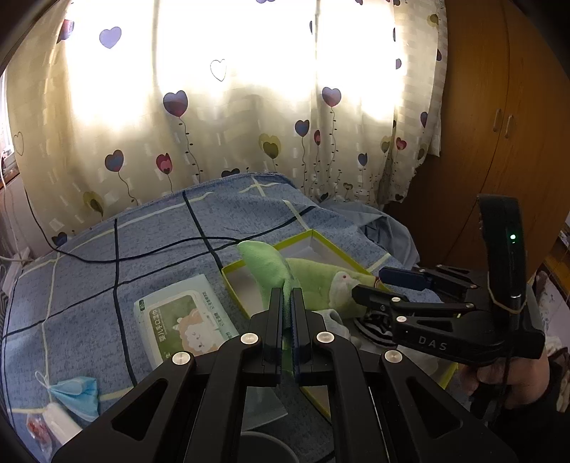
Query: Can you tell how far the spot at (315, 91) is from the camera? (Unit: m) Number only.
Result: 0.510
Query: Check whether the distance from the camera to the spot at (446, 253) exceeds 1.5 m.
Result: no
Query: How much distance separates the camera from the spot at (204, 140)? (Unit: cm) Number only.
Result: 44.5
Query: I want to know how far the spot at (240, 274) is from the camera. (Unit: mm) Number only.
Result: 278
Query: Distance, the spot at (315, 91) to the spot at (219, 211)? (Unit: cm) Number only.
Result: 43.1
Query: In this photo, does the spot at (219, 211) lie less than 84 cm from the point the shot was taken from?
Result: yes
